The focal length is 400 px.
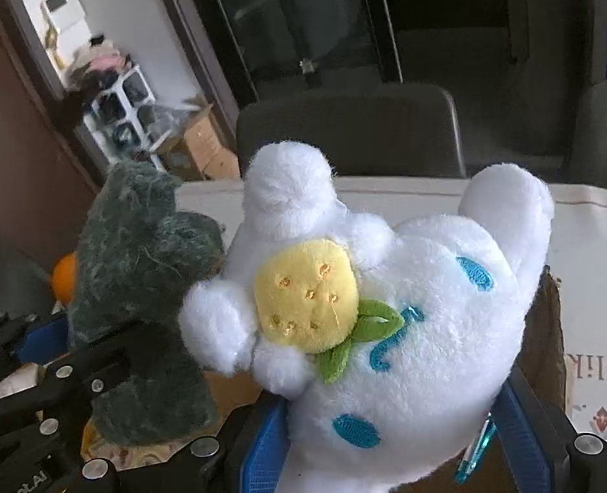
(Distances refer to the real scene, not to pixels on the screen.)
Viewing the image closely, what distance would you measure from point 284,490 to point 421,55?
111.75 inches

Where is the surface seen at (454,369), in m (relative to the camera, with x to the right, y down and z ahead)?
(0.033, 0.028, 0.082)

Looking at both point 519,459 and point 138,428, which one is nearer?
point 519,459

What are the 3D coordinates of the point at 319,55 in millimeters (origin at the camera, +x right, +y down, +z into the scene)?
(30, -740, 1424)

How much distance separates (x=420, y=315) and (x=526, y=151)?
1.719m

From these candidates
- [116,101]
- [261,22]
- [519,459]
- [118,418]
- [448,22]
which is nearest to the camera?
[519,459]

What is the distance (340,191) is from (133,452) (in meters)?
0.443

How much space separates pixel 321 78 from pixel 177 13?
67.1 centimetres

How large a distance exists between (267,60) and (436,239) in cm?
164.2

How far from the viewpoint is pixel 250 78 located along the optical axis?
1631mm

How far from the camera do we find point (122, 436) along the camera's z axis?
0.156 m

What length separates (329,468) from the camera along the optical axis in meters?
0.093

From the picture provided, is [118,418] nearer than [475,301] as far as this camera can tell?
No

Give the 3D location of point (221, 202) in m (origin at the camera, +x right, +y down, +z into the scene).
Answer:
(-0.140, -0.073, 0.659)

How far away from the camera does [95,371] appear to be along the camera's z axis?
125 mm

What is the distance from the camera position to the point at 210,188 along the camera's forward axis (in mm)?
707

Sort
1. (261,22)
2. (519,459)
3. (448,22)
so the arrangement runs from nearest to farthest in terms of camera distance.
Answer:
(519,459), (261,22), (448,22)

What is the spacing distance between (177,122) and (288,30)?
0.597m

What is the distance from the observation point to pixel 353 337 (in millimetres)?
87

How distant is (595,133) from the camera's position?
1.333 feet

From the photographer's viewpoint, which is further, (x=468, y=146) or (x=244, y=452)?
(x=468, y=146)

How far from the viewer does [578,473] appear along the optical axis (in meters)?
0.055

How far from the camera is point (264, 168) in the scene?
0.310 ft
